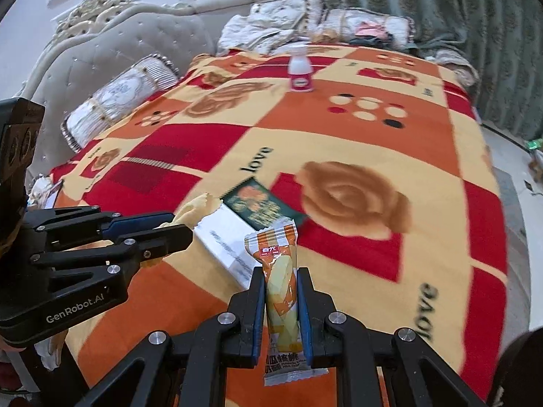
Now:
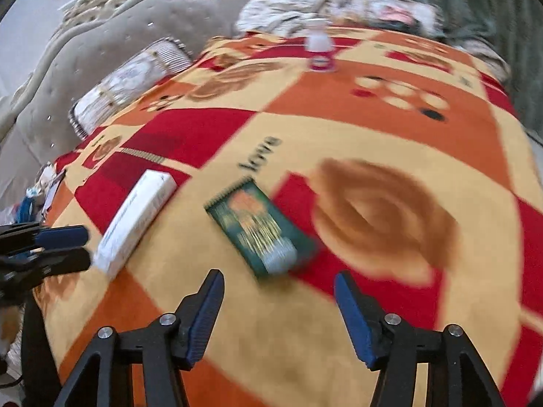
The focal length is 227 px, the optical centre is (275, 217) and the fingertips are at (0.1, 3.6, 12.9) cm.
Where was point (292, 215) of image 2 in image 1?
[286, 200]
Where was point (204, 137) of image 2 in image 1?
[207, 147]
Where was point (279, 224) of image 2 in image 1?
[278, 206]
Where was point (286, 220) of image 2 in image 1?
[283, 204]
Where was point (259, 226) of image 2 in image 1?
[263, 208]
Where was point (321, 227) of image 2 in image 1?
[307, 208]
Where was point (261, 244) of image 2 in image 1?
[266, 220]
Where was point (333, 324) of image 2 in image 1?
[324, 271]
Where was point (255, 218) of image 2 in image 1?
[260, 203]
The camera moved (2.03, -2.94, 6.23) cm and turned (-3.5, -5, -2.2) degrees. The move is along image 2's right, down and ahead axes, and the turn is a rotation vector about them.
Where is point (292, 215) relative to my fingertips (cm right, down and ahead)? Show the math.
In image 1: (286, 200)
Lens distortion: small
With the camera's turn undone = (286, 200) rotated by (3.5, 5, 2.2) degrees = (307, 187)
Shift in y = 187 - 215 = -28 px
Pixels from centre = 187 - 217 = -30 px
Depth = (focal length × move down - pixels from centre × move ahead) / shift = (227 × (-2.94) - (-30) × 6.23) / (-28) = (-667.38 - (-186.9)) / (-28) = -480.48 / (-28) = 17.2 cm
Right of the camera = (x - centre x) × depth / focal length = (292 - 275) × 17.2 / 227 = 1.3 cm
Down from the camera = (y - centre y) × depth / focal length = (215 - 217) × 17.2 / 227 = -0.2 cm
Offset = (right, down, depth) - fingertips = (1.3, -0.2, 17.2) - (0.1, 3.6, 12.9) = (1.2, -3.8, 4.3) cm
Between the fingers? no
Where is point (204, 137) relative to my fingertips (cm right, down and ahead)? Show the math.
In image 1: (207, 147)
Lens distortion: small
With the camera's turn undone = (207, 147) rotated by (3.5, 5, 2.2) degrees = (230, 131)
Shift in x = 230 - 204 = 26 px
Pixels from centre = 230 - 275 = -45 px
Depth = (focal length × move right - pixels from centre × move ahead) / shift = (227 × 2.03 - (-45) × 6.23) / 26 = (460.81 - (-280.35)) / 26 = 741.16 / 26 = 28.5 cm
Right of the camera ≈ -9.8 cm
Down from the camera ≈ -11.0 cm
Offset = (right, down, depth) - fingertips = (-9.8, -11.0, 28.5) - (0.1, 3.6, 12.9) = (-9.9, -14.6, 15.6) cm
Between the fingers? no
